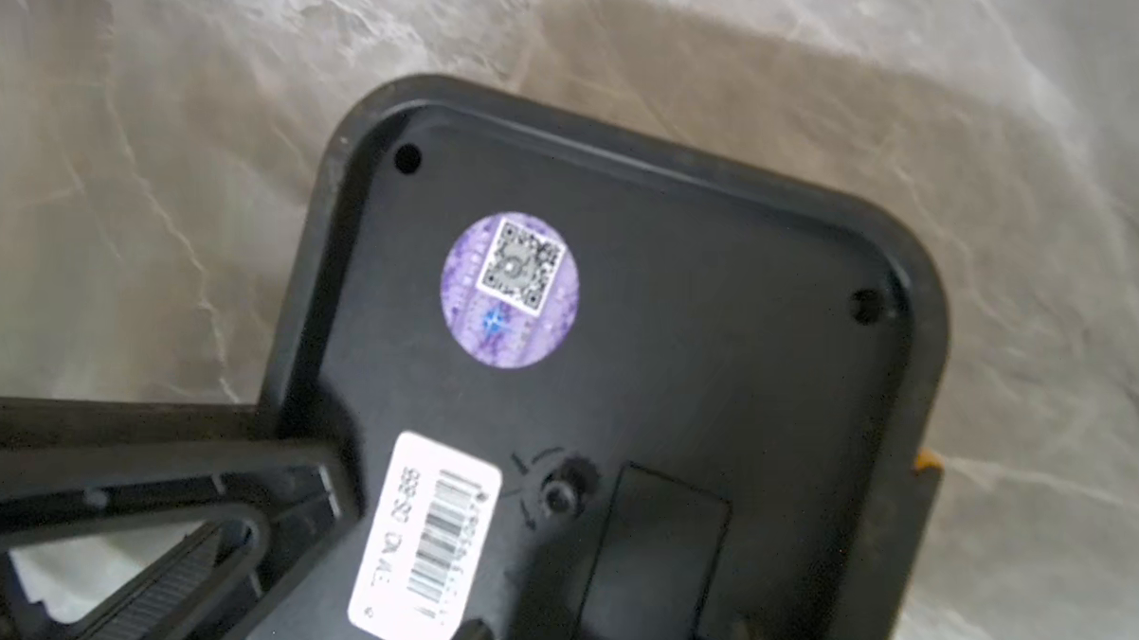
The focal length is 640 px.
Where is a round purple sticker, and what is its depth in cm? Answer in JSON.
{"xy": [507, 277], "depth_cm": 10.9}
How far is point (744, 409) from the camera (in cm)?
10.2
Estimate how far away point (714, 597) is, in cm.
10.1
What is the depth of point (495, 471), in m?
0.109
